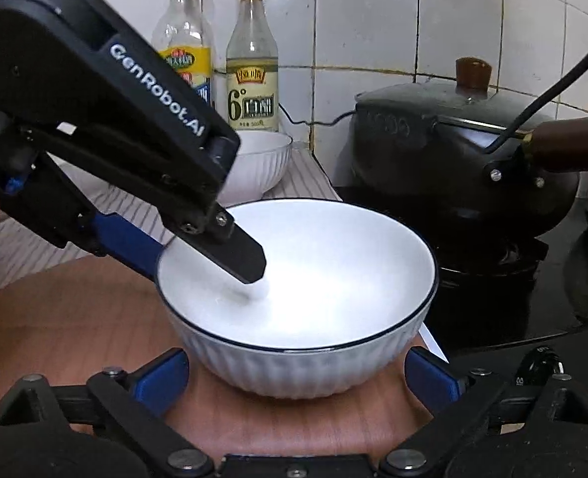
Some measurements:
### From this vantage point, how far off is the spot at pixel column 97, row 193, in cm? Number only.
40.9

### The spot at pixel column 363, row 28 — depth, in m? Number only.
0.466

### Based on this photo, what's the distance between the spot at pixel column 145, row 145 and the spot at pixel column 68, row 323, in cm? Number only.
17.5

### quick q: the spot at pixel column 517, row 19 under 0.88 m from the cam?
yes

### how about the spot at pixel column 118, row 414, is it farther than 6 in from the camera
no

